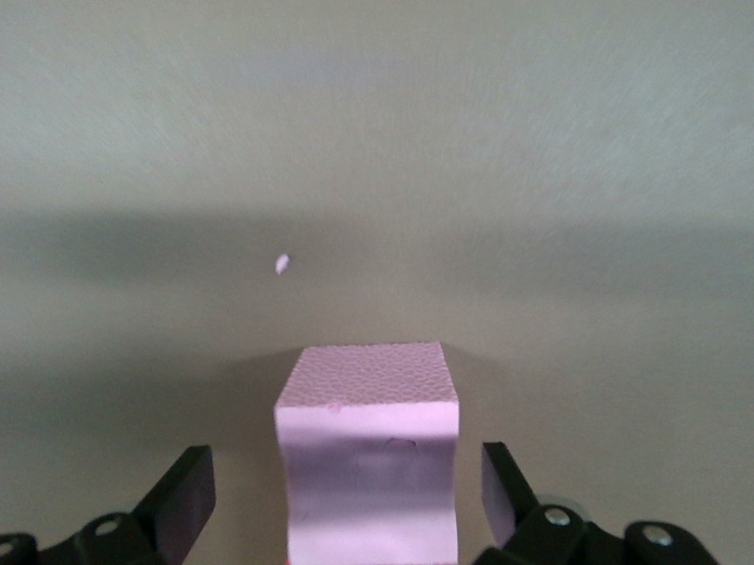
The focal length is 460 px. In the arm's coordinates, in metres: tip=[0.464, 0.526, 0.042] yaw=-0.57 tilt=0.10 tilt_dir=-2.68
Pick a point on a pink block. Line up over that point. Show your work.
Pink block: pixel (365, 412)
Spot straight below the gripper: (349, 450)
Offset right in the image ≈ 0.008 m
Offset up in the image ≈ 0.026 m
Image right, in the arm's axes = (cos(yaw), sin(yaw)) = (cos(-0.57), sin(-0.57)) = (0.842, -0.540)
Image up, in the arm's axes = (-sin(yaw), cos(yaw)) = (0.540, 0.842)
Move = offset right × image right + offset up × image up = 0.008 × (0.842, -0.540) + 0.026 × (0.540, 0.842) = (0.021, 0.018) m
New position = tip + move = (0.464, 0.526) + (0.021, 0.018) = (0.485, 0.544) m
Distance to move = √(0.021² + 0.018²) = 0.028 m
Already lined up (within 0.02 m)? 0.028 ≥ 0.02, so no
